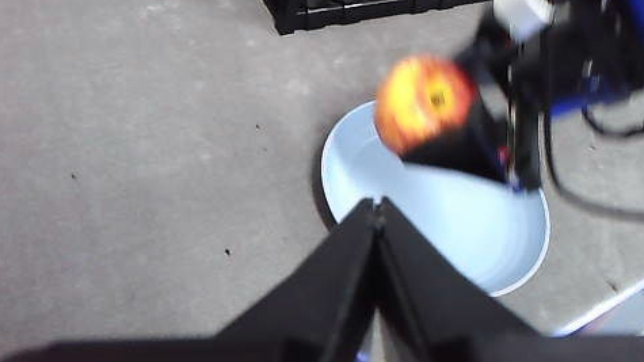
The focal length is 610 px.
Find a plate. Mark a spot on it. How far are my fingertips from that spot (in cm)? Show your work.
Where the fingertips would meet: at (379, 240), depth: about 12.3 cm
Plate: at (490, 228), depth: about 51.4 cm
Forward = object depth - fingertip depth = 51.4 - 12.3 = 39.1 cm
Right of the fingertips: about 9.5 cm
Down from the fingertips: about 8.4 cm
Straight-line distance = sqrt(forward^2 + right^2 + down^2) = sqrt(39.1^2 + 9.5^2 + 8.4^2) = 41.1 cm
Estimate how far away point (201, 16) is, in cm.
59.6
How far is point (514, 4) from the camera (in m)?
0.344
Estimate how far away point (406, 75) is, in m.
0.382
